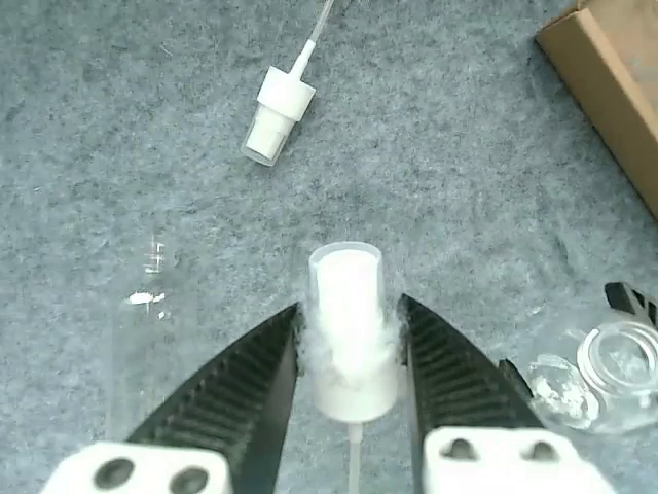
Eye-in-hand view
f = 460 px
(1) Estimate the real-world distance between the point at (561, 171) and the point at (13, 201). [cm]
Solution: ~27.5 centimeters.
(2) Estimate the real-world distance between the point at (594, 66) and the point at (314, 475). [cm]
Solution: ~24.7 centimeters.
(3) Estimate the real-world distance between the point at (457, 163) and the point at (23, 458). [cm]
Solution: ~29.2 centimeters.
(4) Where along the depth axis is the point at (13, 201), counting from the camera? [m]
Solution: ~0.235 meters.
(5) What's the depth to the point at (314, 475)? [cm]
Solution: ~26.6 centimeters.
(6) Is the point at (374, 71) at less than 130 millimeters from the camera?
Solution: Nope.
